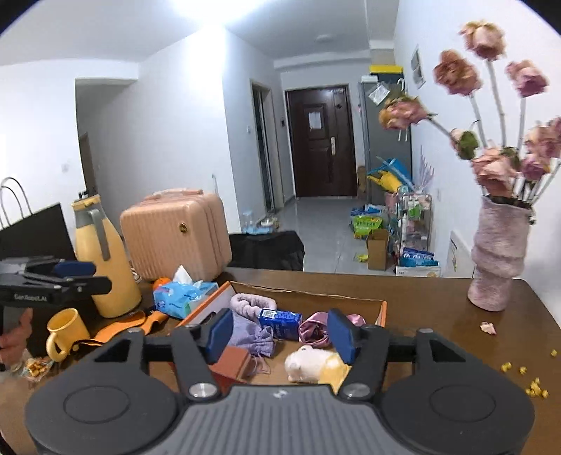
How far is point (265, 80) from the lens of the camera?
3.521 metres

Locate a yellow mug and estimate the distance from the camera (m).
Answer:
(65, 332), 0.412 m

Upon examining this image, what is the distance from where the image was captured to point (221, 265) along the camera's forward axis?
27.58 inches

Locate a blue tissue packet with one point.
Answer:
(184,295)

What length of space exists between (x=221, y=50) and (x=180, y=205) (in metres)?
2.813

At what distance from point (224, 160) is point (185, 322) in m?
2.650

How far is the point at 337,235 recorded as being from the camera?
3040mm

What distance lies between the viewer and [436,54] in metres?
1.018

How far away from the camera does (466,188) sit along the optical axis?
105.0 cm

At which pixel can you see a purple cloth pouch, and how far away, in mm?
(250, 331), 451 mm

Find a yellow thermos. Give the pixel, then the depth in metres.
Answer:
(103,258), 0.516 metres

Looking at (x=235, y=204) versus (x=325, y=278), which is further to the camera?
(x=235, y=204)

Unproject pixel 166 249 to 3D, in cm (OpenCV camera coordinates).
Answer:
(-30.7, -0.9, 64.9)

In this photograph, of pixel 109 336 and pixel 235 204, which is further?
pixel 235 204

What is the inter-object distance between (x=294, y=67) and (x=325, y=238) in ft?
10.887

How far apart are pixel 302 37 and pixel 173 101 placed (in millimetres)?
2053

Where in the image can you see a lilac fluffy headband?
[247,301]

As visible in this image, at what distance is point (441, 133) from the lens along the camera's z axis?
4.451ft

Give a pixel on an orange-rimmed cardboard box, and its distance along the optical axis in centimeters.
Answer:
(382, 309), 40.5 centimeters

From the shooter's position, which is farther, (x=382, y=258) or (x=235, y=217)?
(x=235, y=217)

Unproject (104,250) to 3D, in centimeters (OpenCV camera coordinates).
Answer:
(-41.1, -0.6, 50.4)

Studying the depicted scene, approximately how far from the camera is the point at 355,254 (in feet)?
8.264

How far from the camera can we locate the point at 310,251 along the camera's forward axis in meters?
2.723
